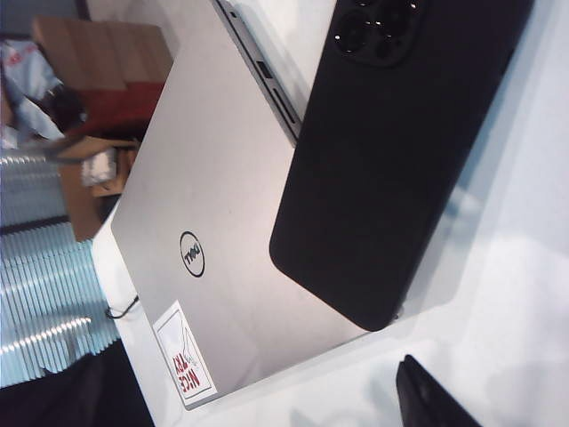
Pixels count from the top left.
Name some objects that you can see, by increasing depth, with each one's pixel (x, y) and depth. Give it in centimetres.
black smartphone: [403, 92]; 17.3 cm
silver Dell laptop: [192, 224]; 33.2 cm
brown cardboard box: [6, 116]; 132.4 cm
brown cardboard box: [84, 55]; 143.7 cm

